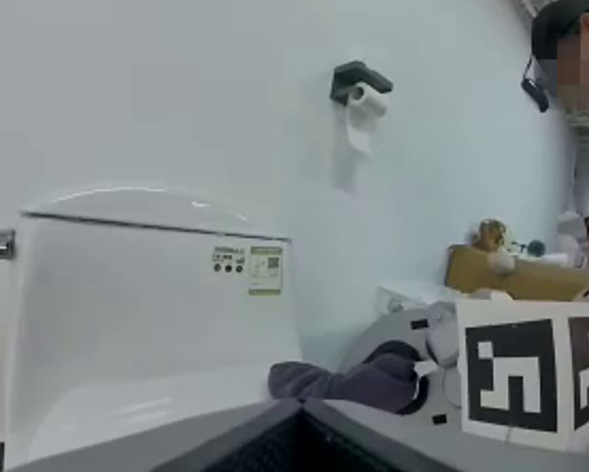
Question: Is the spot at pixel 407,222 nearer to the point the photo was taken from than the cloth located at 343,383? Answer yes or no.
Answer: no

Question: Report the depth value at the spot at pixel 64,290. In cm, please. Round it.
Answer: 30 centimetres

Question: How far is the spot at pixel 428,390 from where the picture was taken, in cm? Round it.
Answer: 20 centimetres

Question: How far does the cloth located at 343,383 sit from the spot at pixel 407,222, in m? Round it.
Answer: 1.00 metres

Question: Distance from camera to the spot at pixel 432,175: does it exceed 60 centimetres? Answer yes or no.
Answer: yes

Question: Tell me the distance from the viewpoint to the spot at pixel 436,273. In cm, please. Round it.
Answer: 128 centimetres

